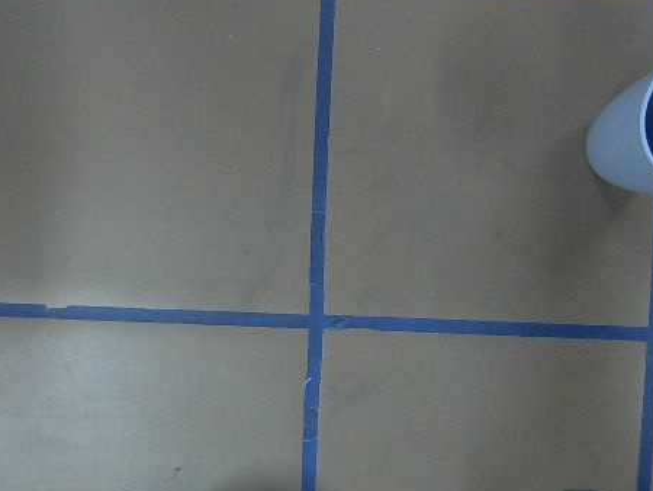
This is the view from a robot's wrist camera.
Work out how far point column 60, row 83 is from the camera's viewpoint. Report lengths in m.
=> approx. 0.465 meters
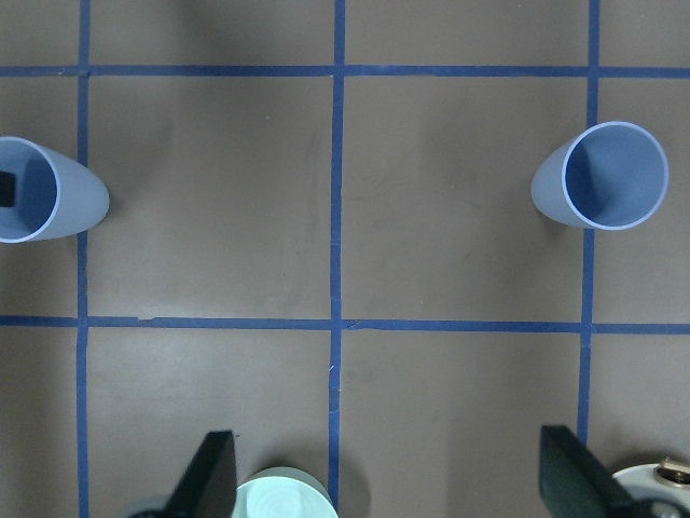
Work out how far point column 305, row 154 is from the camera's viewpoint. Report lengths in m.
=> approx. 0.474 meters
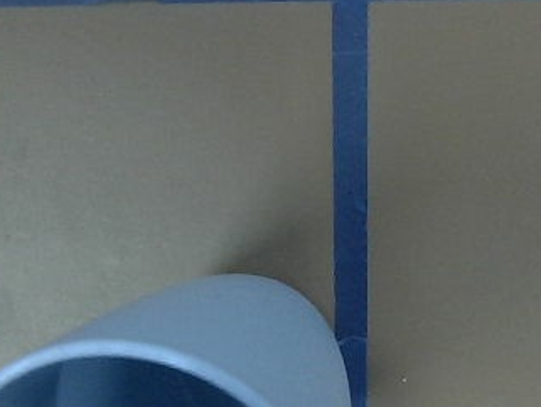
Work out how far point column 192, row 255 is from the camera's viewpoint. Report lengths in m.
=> approx. 0.239 meters
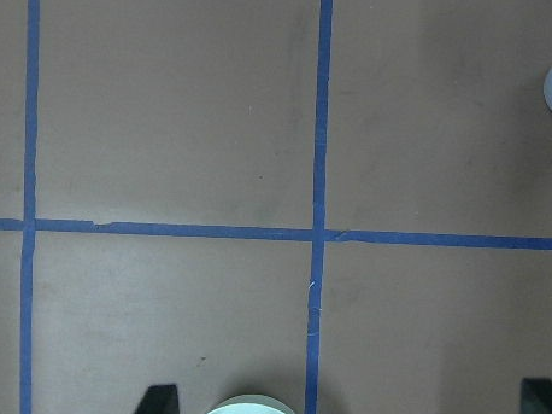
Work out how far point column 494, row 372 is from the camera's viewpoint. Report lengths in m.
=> approx. 0.473 meters
